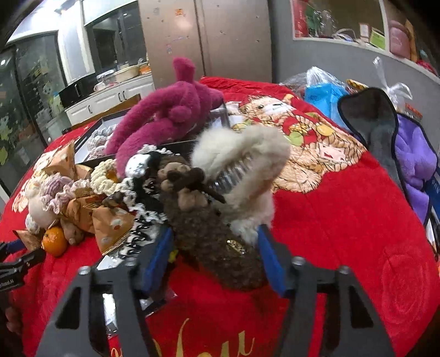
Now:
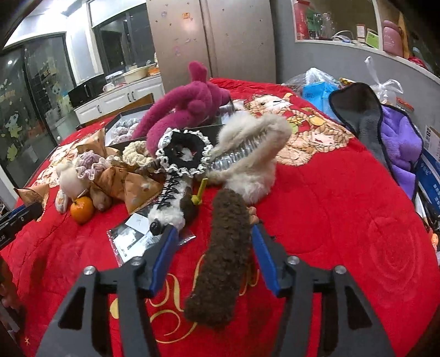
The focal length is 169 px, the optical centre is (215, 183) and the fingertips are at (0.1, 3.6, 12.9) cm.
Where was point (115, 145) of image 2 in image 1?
[89, 161]
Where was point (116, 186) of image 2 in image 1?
[84, 220]
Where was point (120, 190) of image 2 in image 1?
[90, 224]
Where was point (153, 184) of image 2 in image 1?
[125, 220]
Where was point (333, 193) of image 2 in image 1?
[347, 229]
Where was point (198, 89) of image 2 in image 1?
[183, 92]
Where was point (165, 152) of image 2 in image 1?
[134, 185]
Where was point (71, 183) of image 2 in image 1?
[39, 214]
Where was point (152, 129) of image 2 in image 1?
[123, 147]
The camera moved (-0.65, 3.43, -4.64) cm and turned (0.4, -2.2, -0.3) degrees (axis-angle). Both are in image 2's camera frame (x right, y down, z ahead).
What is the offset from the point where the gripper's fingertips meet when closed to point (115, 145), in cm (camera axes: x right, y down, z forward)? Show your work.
Match in image 1: (89, 161)
Lens distortion: too large to triangulate
Depth by eye ~ 24.0 cm
Right of the camera ~ -16.6 cm
Down from the camera ~ -6.4 cm
From the fingertips = (right, down, depth) - fingertips = (-16.6, -6.4, 24.0) - (0.1, 3.6, 12.9) = (-16.7, -10.0, 11.1) cm
Between the fingers? no
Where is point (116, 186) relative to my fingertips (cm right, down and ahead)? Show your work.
Match in image 1: (84, 220)
Lens distortion: too large to triangulate
Depth by eye ~ 18.1 cm
Right of the camera ~ -12.1 cm
Down from the camera ~ 0.4 cm
From the fingertips = (right, down, depth) - fingertips = (-12.1, 0.4, 18.1) - (0.1, 3.6, 12.9) = (-12.2, -3.2, 5.2) cm
Between the fingers? no
